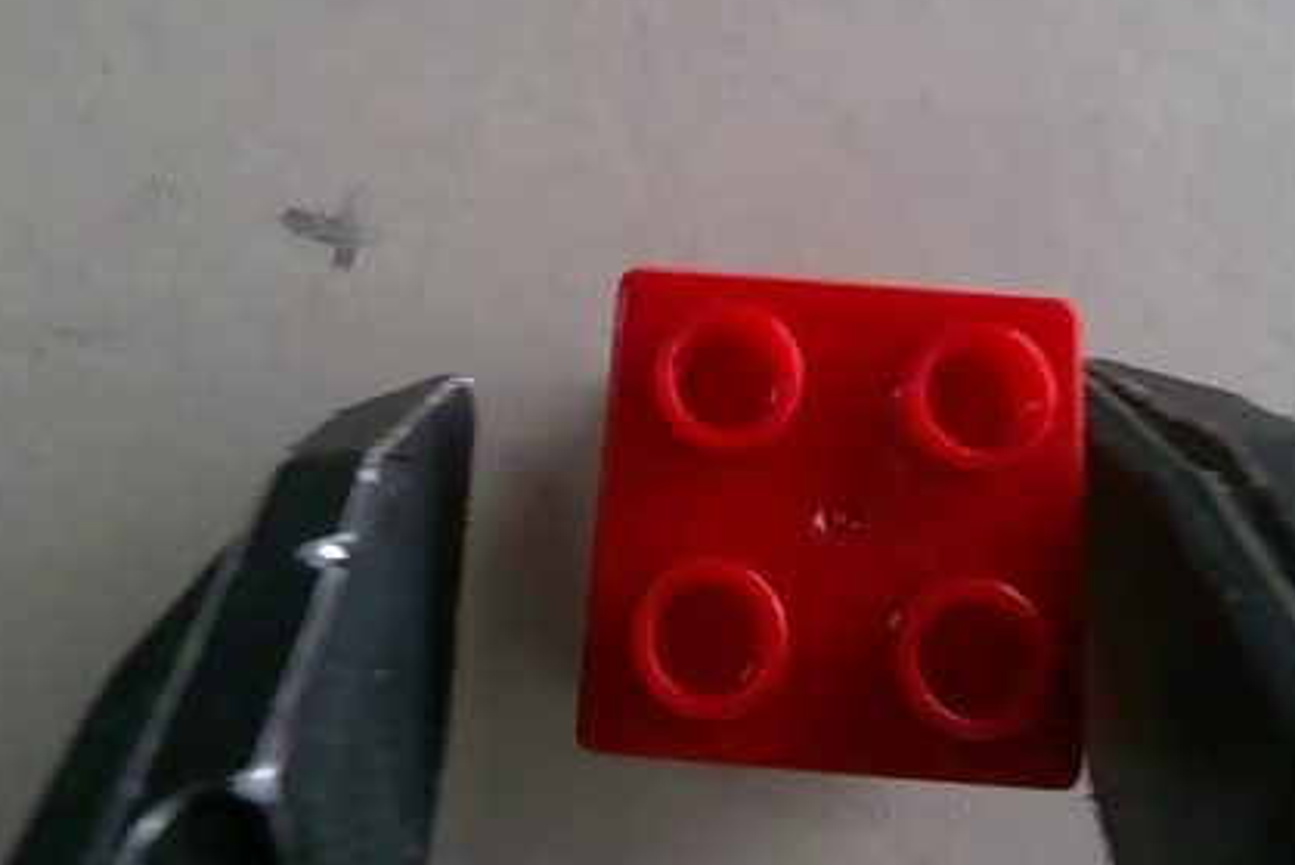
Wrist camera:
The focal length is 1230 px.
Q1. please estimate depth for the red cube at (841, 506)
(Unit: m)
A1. roughly 0.086 meters

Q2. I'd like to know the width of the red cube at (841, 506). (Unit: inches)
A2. roughly 1.3 inches

